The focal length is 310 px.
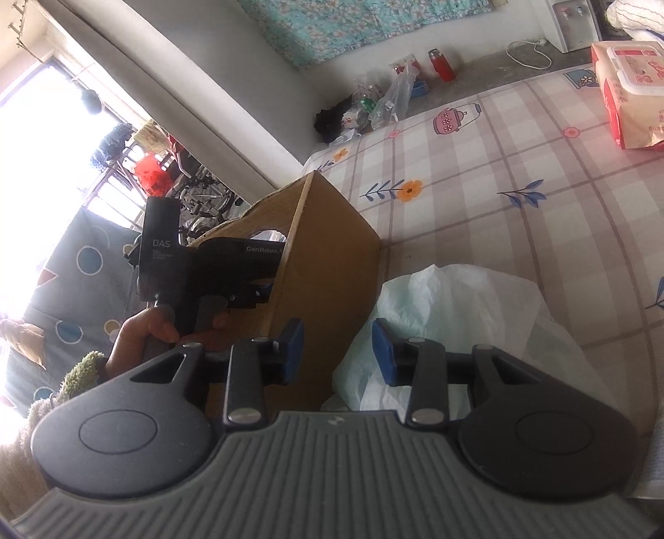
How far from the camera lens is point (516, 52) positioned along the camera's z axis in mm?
1119

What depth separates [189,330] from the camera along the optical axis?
0.239 metres

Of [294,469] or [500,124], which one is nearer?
[294,469]

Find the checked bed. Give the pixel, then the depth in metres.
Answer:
(498, 137), 0.328 metres

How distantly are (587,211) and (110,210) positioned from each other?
2.970m

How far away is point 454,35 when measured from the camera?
1.219 meters

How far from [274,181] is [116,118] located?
6.152 ft

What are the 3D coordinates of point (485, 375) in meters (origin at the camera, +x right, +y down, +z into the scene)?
(0.039, 0.031, 0.070)

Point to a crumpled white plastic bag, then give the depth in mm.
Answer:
(465, 315), 141 mm

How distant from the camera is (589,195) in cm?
21.3

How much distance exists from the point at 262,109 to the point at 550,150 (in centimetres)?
151.1

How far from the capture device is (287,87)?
5.342 ft

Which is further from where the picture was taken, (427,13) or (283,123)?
(283,123)

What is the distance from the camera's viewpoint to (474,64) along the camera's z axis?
4.251 feet

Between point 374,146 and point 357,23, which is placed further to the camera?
point 357,23

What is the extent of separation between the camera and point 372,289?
31.3cm

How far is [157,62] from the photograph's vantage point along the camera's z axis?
114.3 centimetres

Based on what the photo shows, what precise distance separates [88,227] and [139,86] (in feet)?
4.550

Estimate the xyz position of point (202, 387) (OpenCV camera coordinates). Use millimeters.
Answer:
(-37, 37, 75)
